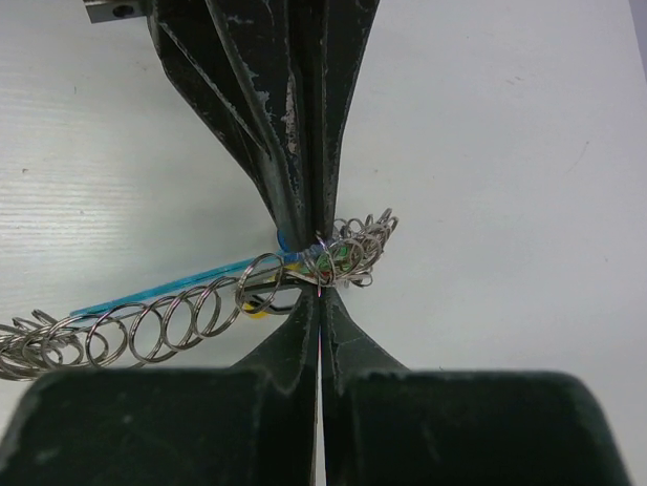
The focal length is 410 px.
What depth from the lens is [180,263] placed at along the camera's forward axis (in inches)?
10.04

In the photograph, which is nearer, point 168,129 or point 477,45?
point 168,129

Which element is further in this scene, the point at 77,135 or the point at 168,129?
the point at 168,129

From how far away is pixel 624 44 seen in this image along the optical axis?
1.683ft

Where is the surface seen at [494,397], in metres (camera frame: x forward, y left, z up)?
(0.032, -0.014, -0.012)

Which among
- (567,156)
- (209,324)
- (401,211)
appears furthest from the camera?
(567,156)

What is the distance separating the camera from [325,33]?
9.5 cm

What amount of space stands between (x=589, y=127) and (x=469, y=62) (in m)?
0.176

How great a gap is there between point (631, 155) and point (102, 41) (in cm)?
55.2

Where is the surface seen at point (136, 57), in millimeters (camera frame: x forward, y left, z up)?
(266, 121, 120)

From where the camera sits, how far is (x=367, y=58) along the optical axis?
342 mm

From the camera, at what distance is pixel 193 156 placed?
0.270 m

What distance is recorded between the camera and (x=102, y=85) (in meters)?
0.254

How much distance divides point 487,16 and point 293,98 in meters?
0.406

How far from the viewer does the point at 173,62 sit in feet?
0.437

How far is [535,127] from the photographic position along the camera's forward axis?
0.416 m

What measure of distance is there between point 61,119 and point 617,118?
1.844ft

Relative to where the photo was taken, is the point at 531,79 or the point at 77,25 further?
the point at 531,79

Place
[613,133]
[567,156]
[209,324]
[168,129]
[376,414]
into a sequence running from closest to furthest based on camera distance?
[376,414]
[209,324]
[168,129]
[567,156]
[613,133]

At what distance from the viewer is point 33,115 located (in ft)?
0.774

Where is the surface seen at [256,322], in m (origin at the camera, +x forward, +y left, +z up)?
(0.268, 0.044, -0.052)

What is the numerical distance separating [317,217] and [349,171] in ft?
0.634

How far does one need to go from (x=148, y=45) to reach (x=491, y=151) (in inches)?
11.80
